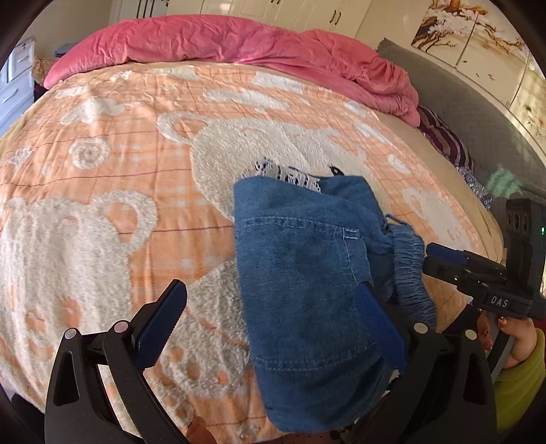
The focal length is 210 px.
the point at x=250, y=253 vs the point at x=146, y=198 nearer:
point at x=250, y=253
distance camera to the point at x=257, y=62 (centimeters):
60.3
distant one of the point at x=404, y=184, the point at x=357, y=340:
point at x=404, y=184
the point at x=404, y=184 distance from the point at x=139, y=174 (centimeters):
44.5
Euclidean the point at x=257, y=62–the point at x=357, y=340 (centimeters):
84.0
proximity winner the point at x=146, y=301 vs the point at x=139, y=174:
point at x=146, y=301
